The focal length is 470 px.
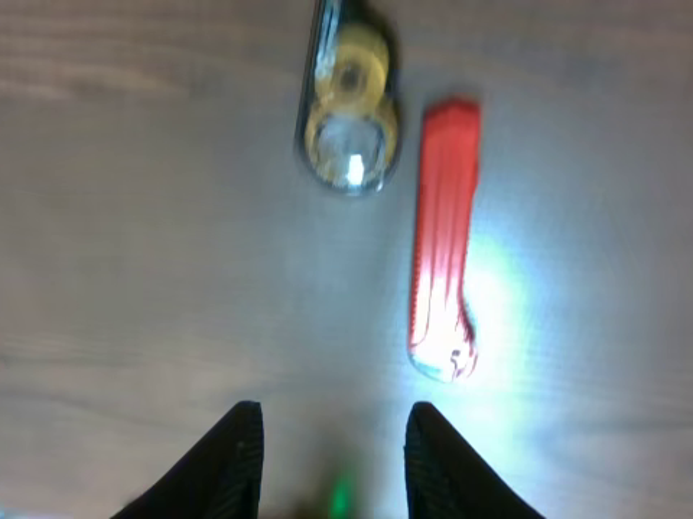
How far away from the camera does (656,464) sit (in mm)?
293

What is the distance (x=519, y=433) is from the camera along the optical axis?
0.299 m

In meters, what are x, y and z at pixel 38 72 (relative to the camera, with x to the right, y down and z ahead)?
(-0.152, -0.092, 0.224)

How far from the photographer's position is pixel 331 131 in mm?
204

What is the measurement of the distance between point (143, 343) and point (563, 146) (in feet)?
0.914

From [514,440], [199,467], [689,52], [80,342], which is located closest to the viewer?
[199,467]

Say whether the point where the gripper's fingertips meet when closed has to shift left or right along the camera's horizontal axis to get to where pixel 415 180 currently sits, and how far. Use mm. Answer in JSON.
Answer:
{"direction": "right", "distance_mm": 36}

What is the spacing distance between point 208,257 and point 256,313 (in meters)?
0.045

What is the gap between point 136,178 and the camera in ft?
0.809

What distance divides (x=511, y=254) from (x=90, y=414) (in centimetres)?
34.7

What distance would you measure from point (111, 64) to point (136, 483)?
1.215 ft

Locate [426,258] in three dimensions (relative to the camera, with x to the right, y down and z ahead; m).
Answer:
(0.038, 0.000, 0.229)

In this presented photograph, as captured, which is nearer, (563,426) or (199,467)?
(199,467)

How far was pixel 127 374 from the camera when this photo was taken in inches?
13.26

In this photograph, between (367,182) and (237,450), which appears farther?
(367,182)

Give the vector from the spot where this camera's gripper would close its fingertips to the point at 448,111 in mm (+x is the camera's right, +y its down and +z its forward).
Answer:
(46, -96, 102)

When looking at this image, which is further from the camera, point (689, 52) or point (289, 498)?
point (289, 498)

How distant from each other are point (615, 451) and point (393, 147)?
0.786 ft

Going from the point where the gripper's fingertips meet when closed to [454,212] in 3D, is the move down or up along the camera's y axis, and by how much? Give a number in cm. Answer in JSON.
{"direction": "up", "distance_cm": 5.5}

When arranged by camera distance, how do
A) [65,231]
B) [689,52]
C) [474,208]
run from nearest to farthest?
[689,52] < [474,208] < [65,231]

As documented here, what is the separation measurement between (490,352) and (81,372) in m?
0.294

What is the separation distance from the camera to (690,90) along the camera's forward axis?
18.4 cm

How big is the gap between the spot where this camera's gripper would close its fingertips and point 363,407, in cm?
22.6

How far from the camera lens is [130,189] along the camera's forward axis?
0.824 ft

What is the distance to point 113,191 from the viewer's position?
0.832 feet

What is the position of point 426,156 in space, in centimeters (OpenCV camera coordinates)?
(3.5, -4.5, 20.6)

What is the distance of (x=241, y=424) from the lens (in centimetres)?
8.0
